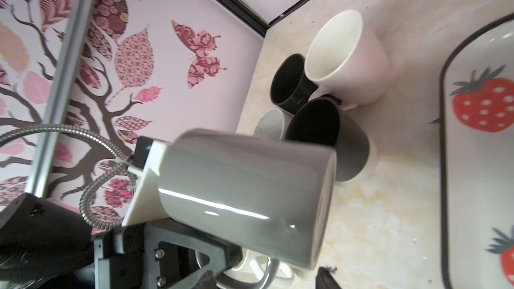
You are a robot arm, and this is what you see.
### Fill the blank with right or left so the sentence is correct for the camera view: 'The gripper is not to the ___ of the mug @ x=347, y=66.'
right

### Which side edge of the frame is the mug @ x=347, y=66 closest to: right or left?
right

